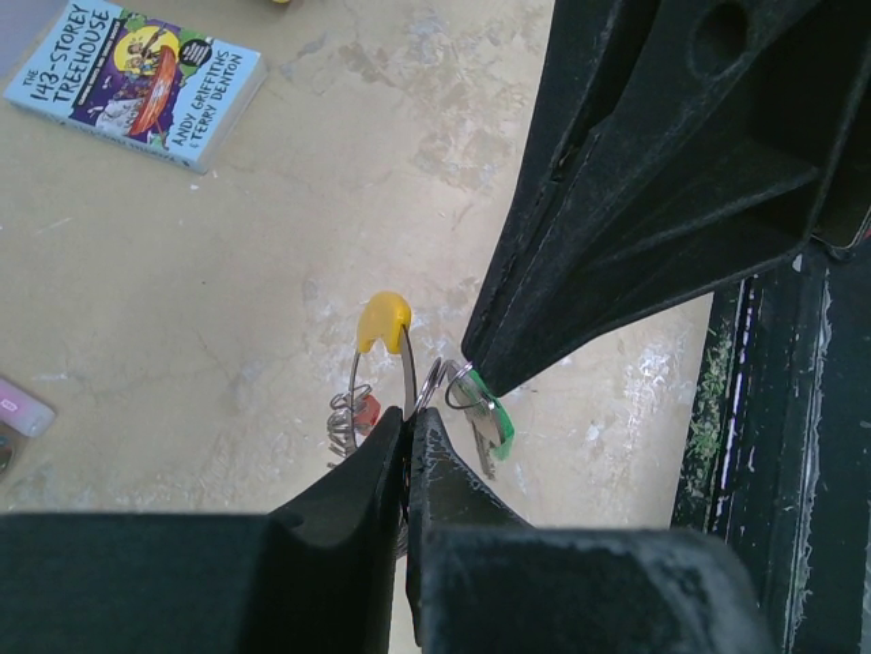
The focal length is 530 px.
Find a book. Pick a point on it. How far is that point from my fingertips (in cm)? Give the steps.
Where the fingertips would meet: pixel (413, 421), depth ≈ 14.8 cm
Book: pixel (123, 75), depth ≈ 48.9 cm
Ahead = object depth − fingertip depth = 48.9 − 14.8 = 34.1 cm
Right of the fingertips ≈ -29.0 cm
Down from the fingertips ≈ -26.4 cm
Distance = √(ahead² + right² + down²) = √(34.1² + (-29.0)² + (-26.4)²) = 52.0 cm
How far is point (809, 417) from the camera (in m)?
0.42
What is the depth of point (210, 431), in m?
0.40
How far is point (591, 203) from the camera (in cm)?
9.6
